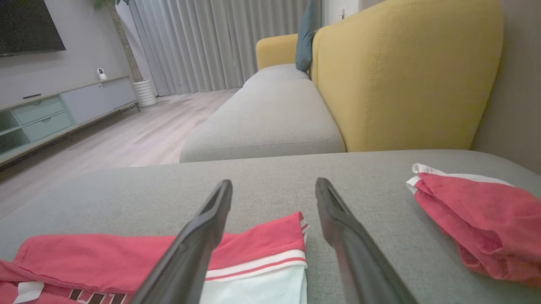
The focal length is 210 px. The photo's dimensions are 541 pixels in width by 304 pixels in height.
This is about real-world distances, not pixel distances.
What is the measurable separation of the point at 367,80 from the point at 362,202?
0.35 meters

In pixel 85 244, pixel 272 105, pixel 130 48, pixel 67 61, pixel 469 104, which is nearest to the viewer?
pixel 85 244

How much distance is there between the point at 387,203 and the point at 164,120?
8.494ft

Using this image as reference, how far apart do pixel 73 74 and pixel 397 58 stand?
3.33 meters

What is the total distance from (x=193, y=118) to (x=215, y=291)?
234.0cm

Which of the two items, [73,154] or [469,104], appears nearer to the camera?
[469,104]

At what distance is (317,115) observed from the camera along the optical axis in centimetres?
77.2

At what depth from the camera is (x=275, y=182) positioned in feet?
1.24

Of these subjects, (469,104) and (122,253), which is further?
(469,104)

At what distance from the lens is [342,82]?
71.3 cm

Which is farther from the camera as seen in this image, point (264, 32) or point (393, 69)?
point (264, 32)

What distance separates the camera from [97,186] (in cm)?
47.5

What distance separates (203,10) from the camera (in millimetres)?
3166

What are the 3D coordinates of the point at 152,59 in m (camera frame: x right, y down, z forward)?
(-2.084, -1.921, 3.598)

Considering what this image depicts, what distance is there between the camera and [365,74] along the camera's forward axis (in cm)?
51.1

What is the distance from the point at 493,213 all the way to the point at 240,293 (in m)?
0.27

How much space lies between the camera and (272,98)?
3.381 feet

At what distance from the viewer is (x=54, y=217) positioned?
0.38 m

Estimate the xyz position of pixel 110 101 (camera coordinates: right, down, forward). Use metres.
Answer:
(-1.928, -0.813, 2.456)

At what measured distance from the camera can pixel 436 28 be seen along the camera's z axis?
417mm

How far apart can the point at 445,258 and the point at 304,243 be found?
15.8 cm

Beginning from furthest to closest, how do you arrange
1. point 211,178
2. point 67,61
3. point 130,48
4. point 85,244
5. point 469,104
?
point 130,48, point 67,61, point 469,104, point 211,178, point 85,244

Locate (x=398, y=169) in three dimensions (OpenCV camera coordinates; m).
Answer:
(0.232, 0.002, 0.377)
